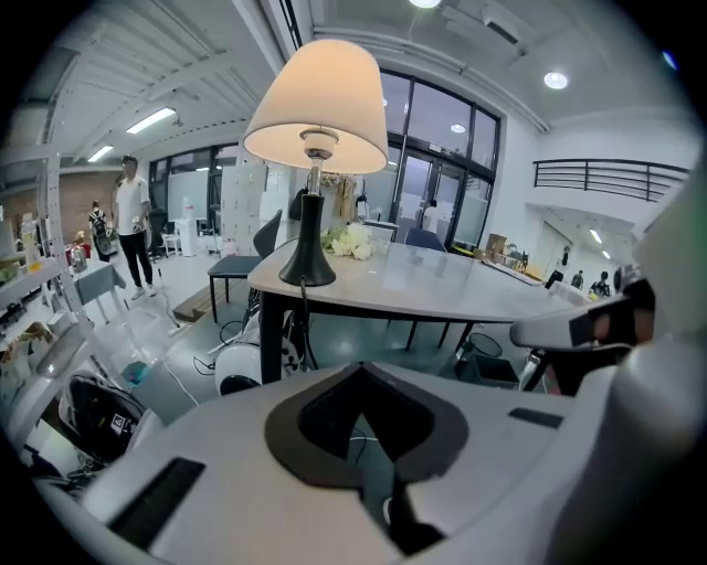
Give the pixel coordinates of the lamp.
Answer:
(315, 110)

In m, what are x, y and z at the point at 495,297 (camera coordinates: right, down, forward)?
(0.329, 0.038, 0.328)

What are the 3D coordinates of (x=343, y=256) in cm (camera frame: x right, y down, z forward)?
(-3.5, -6.6, 43.7)

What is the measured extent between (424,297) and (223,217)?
12.543ft

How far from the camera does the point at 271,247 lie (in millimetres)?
1026

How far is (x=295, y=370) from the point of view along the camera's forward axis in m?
0.620

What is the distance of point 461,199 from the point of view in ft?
11.013

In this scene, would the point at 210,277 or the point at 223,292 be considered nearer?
the point at 210,277

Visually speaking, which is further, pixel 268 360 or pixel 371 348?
pixel 371 348

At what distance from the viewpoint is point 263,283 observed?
237mm

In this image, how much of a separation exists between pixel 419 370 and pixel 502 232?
4.370m

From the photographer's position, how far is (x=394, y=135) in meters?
2.802

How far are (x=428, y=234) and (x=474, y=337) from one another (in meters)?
0.869

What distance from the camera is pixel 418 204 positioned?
3.409 m

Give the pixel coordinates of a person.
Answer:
(133, 221)

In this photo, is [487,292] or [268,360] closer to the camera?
[268,360]

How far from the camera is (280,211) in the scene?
1025mm

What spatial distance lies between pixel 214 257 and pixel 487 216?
21.373ft

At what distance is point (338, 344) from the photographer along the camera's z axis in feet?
3.598
